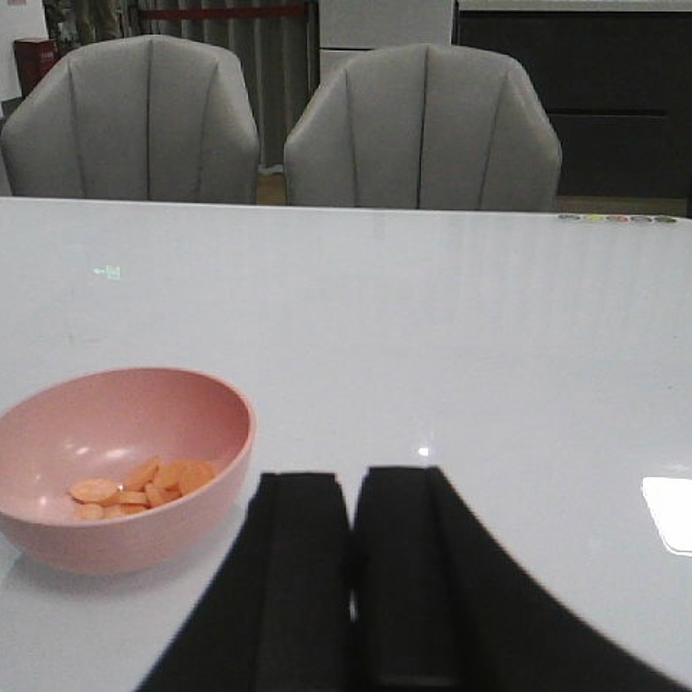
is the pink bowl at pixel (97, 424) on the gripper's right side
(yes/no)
no
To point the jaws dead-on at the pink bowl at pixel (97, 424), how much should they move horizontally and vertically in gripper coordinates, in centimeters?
14.0 left, then 12.2 down
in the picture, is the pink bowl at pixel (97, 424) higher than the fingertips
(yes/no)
yes
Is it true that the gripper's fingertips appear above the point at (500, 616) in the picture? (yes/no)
yes
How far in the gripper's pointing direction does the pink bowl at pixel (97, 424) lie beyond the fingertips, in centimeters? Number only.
26.1
